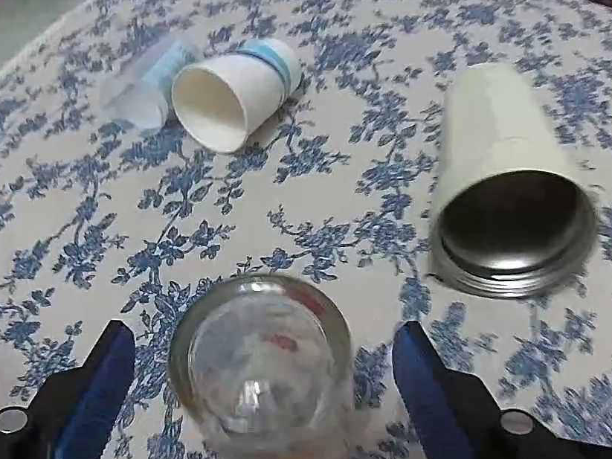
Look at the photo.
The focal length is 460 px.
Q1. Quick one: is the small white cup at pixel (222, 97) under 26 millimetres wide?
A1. No.

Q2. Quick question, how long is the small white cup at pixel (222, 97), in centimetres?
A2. 10.1 centimetres.

